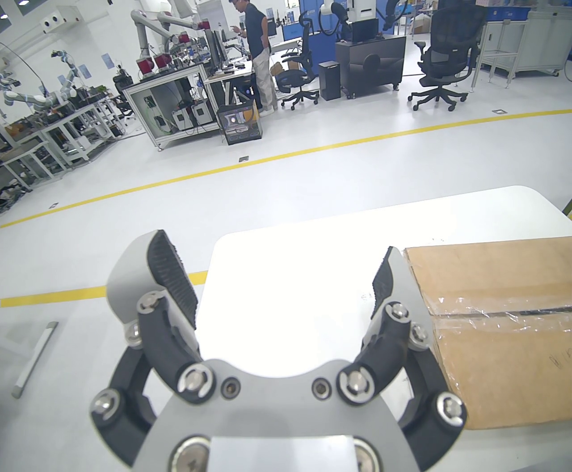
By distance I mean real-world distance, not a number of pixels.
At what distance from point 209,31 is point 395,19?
2.41 m

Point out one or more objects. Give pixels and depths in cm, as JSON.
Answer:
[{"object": "box", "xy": [496, 313], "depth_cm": 25.7}]

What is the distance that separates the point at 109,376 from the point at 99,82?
7044mm

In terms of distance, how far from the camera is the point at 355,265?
0.54m

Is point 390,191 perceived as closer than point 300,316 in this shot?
No

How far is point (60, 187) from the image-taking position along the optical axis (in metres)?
3.16

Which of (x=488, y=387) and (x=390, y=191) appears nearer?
(x=488, y=387)

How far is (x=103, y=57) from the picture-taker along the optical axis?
4700 millimetres

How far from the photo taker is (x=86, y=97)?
12.701ft

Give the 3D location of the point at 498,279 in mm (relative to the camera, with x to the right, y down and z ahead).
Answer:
(316, 58, 284)

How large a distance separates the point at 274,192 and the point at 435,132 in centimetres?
175.6

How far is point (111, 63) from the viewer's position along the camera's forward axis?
4.82 metres

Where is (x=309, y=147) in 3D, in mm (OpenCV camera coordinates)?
(348, -1007, 2354)

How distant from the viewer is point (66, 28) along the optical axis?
417.0cm

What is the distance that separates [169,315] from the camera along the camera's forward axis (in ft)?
0.26

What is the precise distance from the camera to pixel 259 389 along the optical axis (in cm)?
5.9

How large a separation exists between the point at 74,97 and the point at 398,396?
611.9 centimetres
